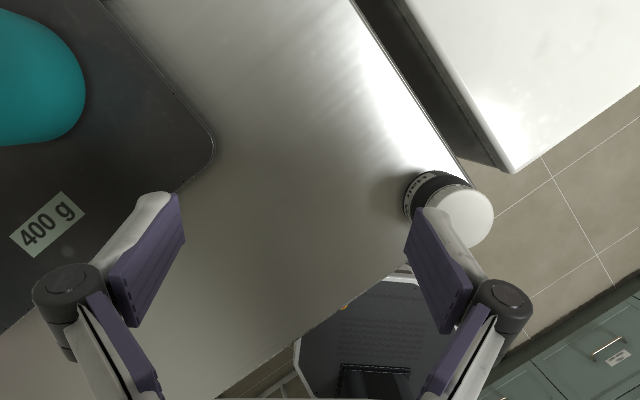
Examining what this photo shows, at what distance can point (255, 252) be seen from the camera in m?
0.30

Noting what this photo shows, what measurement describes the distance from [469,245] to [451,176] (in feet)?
0.18

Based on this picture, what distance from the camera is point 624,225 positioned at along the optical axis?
1.26 meters

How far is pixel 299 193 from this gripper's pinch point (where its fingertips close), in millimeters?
149

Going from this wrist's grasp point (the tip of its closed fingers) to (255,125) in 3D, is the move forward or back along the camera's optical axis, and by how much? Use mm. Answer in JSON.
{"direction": "forward", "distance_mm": 131}

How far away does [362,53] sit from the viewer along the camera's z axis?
0.841ft

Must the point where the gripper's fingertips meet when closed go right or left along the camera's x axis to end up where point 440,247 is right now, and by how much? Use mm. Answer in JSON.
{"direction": "right", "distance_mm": 51}

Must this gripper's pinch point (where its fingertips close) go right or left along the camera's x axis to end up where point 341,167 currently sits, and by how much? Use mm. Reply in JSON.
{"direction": "right", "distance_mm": 28}

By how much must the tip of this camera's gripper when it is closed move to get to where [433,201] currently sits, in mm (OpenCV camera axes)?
(93, -9, 102)

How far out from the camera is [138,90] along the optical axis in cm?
23.2

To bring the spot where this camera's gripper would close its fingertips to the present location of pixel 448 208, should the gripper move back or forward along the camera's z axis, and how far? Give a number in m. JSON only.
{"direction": "forward", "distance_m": 0.095}

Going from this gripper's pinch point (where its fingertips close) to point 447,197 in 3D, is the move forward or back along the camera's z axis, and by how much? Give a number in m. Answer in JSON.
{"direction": "forward", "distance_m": 0.093}

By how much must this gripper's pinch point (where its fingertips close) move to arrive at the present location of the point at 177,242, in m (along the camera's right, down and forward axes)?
(-0.048, 0.007, -0.007)

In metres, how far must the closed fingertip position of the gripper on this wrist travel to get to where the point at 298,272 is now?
0.18

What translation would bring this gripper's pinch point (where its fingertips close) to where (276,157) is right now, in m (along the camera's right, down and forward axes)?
(-0.028, -0.046, 0.138)

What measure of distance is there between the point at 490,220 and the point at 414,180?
6.8cm

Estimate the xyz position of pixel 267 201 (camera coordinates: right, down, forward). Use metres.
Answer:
(-0.047, 0.001, 0.284)

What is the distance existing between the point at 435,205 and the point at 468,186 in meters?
0.04

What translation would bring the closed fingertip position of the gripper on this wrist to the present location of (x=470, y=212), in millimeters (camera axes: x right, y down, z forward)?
(118, -1, 97)

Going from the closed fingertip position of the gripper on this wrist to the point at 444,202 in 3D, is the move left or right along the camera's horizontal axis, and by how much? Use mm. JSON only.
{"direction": "right", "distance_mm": 98}
